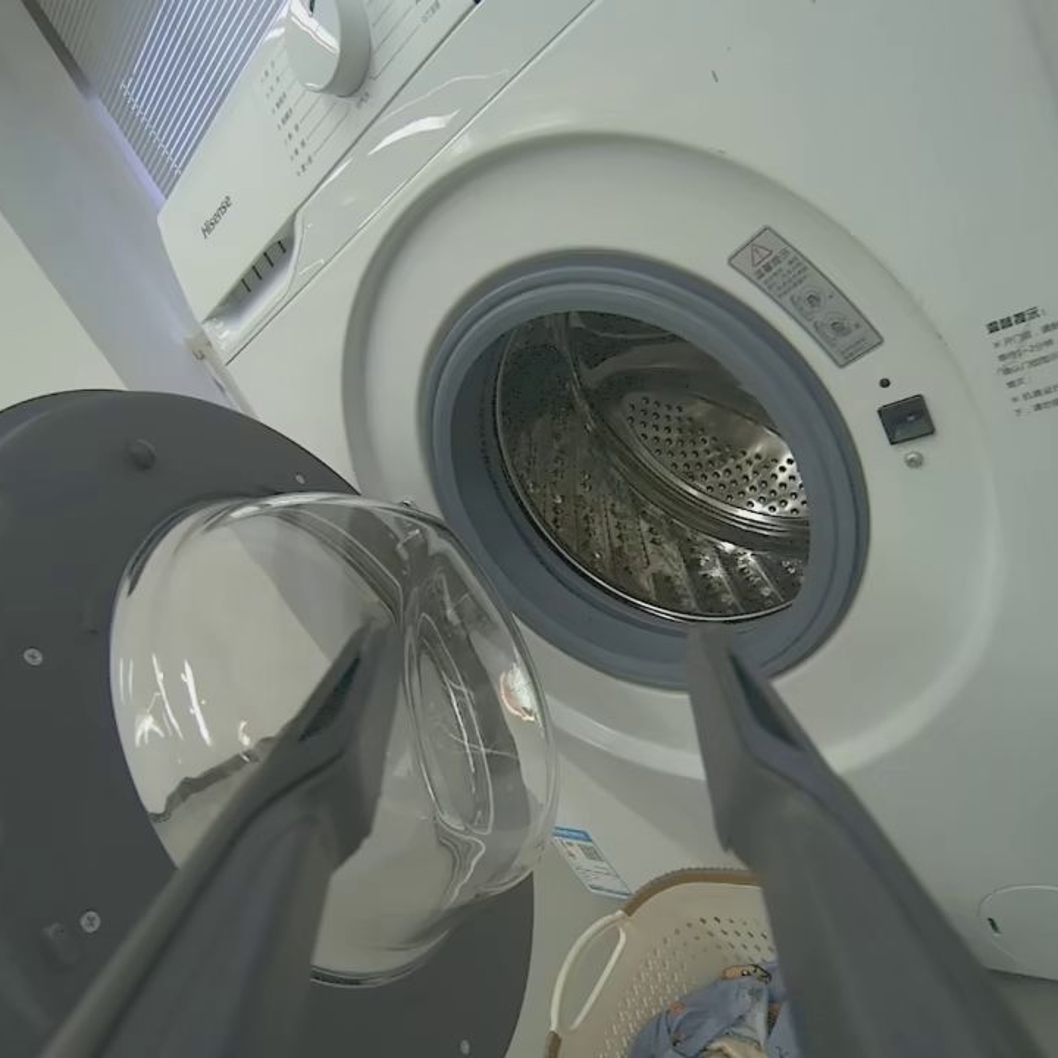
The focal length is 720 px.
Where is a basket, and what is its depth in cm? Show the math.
Location: (688, 927)
Endpoints: (615, 912), (673, 1001)
Span in pixels = √((673 - 615)² + (1001 - 912)²) = 106 px
Real span ≈ 8.5 cm
Distance = focal length × real span / span in pixels = 720 × 8.5 / 106 = 57.7 cm
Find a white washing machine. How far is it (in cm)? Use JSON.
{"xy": [642, 266], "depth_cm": 36.9}
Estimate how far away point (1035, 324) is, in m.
0.275
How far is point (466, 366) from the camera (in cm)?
47.1
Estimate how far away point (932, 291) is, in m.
0.289
